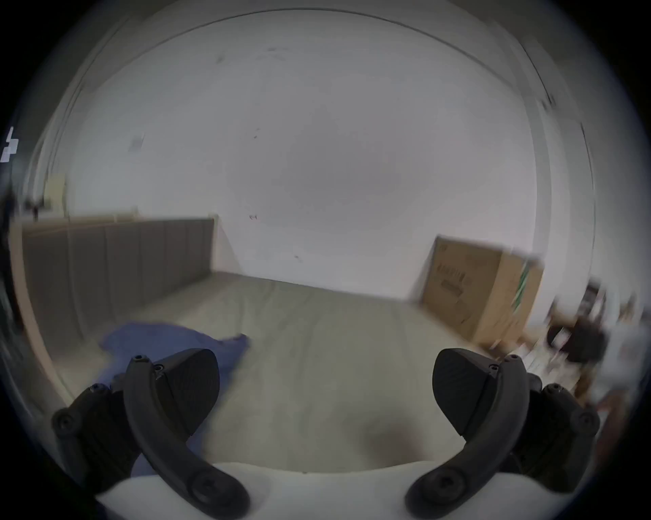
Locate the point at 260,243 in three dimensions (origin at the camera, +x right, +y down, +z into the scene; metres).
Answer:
(-0.416, -0.108, 1.193)

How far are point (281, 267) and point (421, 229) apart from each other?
3.205ft

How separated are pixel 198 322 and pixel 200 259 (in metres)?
0.53

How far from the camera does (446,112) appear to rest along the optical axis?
1025 mm

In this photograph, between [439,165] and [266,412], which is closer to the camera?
[266,412]

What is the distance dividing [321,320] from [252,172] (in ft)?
3.24

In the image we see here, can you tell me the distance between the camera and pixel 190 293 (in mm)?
772

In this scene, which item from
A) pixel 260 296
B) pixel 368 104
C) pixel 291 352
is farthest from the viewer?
pixel 368 104

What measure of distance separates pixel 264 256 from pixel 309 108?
105.5 centimetres

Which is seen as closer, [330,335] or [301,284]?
[330,335]

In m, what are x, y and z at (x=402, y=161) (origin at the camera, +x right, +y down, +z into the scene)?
(0.516, -0.662, 1.117)

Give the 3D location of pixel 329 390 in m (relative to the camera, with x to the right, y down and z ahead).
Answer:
(0.010, 0.339, 0.428)

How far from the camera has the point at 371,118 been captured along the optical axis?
3.458 ft

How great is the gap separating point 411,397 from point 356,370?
0.612 ft

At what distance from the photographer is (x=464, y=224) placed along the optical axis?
1.20 m

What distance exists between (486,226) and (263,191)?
1.70 metres

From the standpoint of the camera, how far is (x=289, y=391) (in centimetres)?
39.9

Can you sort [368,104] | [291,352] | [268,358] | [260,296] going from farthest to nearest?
[368,104] > [260,296] > [291,352] > [268,358]

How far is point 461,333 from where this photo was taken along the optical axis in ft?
2.65

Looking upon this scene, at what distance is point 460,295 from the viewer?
0.90m

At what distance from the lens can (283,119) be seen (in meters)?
1.04

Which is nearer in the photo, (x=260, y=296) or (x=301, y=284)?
(x=260, y=296)

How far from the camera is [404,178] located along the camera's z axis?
44.86 inches
